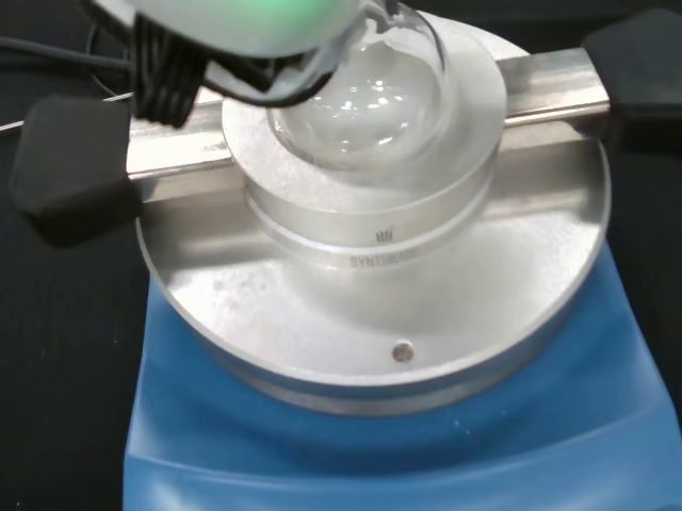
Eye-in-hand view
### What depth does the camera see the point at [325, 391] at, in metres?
0.18 metres.

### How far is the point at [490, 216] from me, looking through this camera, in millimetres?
194 millimetres.

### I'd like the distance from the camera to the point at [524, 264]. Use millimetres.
187 millimetres.

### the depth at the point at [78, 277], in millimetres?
273 millimetres.

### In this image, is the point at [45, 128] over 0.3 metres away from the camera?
No.

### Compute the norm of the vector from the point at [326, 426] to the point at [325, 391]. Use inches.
1 inch.

